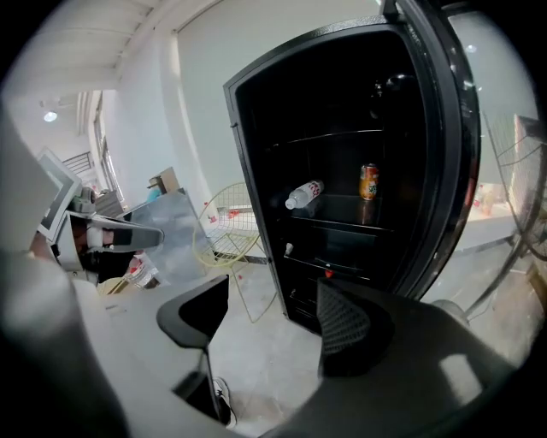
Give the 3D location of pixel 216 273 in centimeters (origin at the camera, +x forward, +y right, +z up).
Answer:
(115.7, -54.2, -57.5)

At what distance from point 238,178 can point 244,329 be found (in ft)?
3.587

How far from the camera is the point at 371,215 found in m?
0.320

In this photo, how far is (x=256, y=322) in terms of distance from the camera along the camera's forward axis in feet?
2.281

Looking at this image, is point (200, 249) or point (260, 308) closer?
point (260, 308)

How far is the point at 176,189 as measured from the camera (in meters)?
0.987

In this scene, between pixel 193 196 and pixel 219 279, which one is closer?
pixel 219 279

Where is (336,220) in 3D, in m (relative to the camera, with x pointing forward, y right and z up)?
(0.335, 0.177, -0.015)

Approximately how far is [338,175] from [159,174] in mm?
1435

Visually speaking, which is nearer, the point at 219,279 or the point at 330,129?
the point at 219,279

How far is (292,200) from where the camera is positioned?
395mm

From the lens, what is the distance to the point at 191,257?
1.012 m

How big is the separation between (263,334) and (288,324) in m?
0.162

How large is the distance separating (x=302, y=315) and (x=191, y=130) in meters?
1.587

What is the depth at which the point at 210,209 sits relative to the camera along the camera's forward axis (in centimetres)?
117.8

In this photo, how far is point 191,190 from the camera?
1021mm

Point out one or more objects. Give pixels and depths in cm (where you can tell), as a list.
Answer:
- orange can (367,181): 35.5 cm
- floor (266,367)

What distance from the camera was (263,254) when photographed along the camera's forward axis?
1089 millimetres
